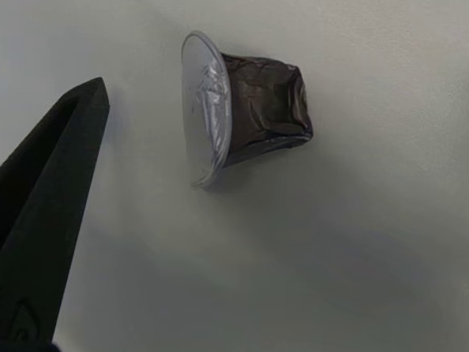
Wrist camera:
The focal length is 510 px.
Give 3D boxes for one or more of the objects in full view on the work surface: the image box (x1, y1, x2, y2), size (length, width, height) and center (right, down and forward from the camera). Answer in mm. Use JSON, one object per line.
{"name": "brown coffee capsule", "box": [182, 32, 313, 185], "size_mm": [34, 29, 21], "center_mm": [2, -18, 119]}

